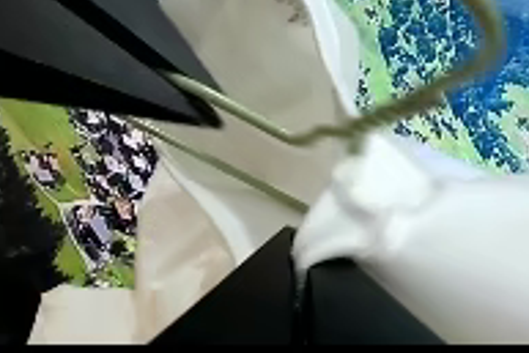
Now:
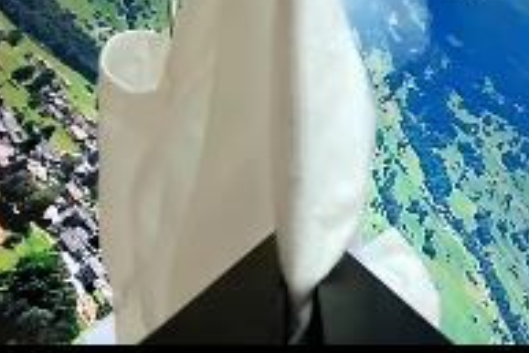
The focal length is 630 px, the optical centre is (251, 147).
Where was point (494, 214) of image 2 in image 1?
out of view
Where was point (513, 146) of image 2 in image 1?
out of view
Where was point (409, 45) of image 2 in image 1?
out of view
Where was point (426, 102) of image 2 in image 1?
out of view
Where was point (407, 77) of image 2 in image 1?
out of view
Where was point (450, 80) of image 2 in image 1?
out of view
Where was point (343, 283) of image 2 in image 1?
on the gripper
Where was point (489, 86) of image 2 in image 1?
out of view
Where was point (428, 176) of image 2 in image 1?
out of view
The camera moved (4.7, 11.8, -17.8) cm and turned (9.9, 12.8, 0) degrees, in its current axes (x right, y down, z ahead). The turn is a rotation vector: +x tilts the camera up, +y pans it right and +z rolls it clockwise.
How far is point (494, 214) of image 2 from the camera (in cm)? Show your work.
Same point in image 1: out of view, so can't triangulate
Depth by eye ~ 58.6 cm
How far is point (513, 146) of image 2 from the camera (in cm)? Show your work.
Same point in image 1: out of view, so can't triangulate
Depth by eye ~ 60.4 cm
